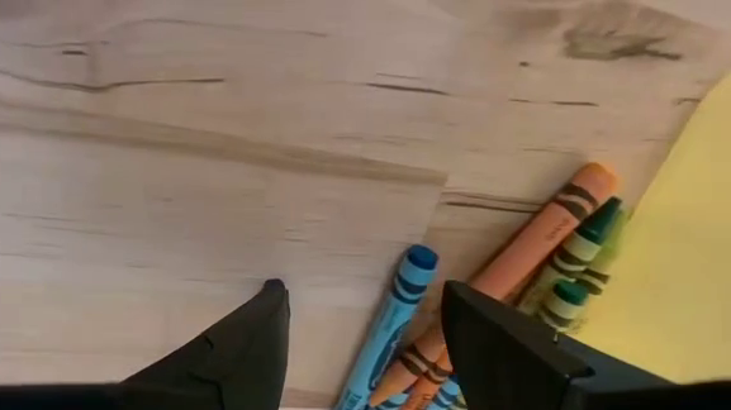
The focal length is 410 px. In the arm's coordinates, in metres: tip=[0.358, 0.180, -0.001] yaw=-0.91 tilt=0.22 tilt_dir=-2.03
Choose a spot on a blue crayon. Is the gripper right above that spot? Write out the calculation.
Blue crayon: at (417, 267)
Going straight down, the gripper lands at: (367, 281)
Gap right in the image ≈ 0.014 m
Gap up in the image ≈ 0.006 m
Image right, in the arm's axes = (cos(yaw), sin(yaw)) = (cos(-0.91), sin(-0.91)) = (0.614, -0.790)
Image up, in the arm's axes = (-sin(yaw), cos(yaw)) = (0.790, 0.614)
Move = gap right * image right + gap up * image up = 0.014 * (0.614, -0.790) + 0.006 * (0.790, 0.614) = (0.013, -0.007) m
New position = tip + move = (0.358, 0.180) + (0.013, -0.007) = (0.371, 0.173) m
Length of the move = sqrt(0.013^2 + (-0.007)^2) = 0.015 m
Lined up (within 0.02 m)? 0.015 < 0.02, so yes
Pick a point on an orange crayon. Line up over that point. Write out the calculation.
Orange crayon: at (431, 380)
Going straight down, the gripper lands at: (367, 281)
Gap right in the image ≈ 0.021 m
Gap up in the image ≈ -0.037 m
Image right, in the arm's axes = (cos(yaw), sin(yaw)) = (cos(-0.91), sin(-0.91)) = (0.614, -0.790)
Image up, in the arm's axes = (-sin(yaw), cos(yaw)) = (0.790, 0.614)
Move = gap right * image right + gap up * image up = 0.021 * (0.614, -0.790) + (-0.037) * (0.790, 0.614) = (-0.016, -0.039) m
New position = tip + move = (0.358, 0.180) + (-0.016, -0.039) = (0.342, 0.141) m
Length of the move = sqrt((-0.016)^2 + (-0.039)^2) = 0.042 m
Already lined up (within 0.02 m)? 0.042 >= 0.02, so no
